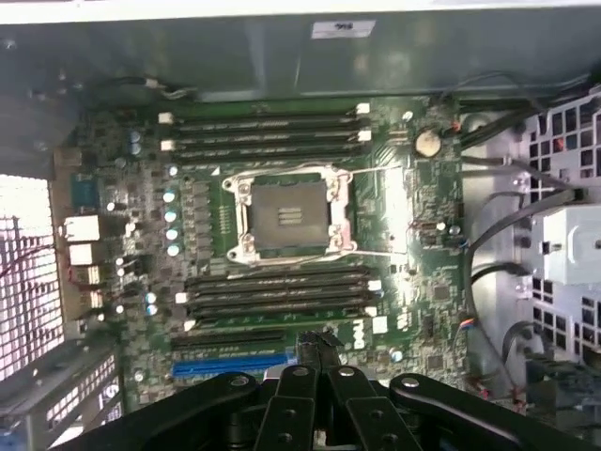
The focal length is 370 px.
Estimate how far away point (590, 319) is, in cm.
26.0
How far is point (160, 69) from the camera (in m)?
0.22
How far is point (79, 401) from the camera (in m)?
0.23
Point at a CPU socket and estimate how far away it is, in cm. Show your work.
Position in the image: (291, 223)
Edge pixels: (237, 219), (345, 212)
Apparent span = √((345 - 237)² + (219 - 212)²) = 108 px
True span ≈ 8.5 cm
Distance from the camera = focal length × true span / apparent span = 370 × 8.5 / 108 = 29.1 cm
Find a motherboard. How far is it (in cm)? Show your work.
Position in the image: (254, 225)
Edge pixels: (70, 261), (462, 233)
Apparent span = √((462 - 70)² + (261 - 233)²) = 393 px
True span ≈ 30.0 cm
Distance from the camera = focal length × true span / apparent span = 370 × 30.0 / 393 = 28.2 cm
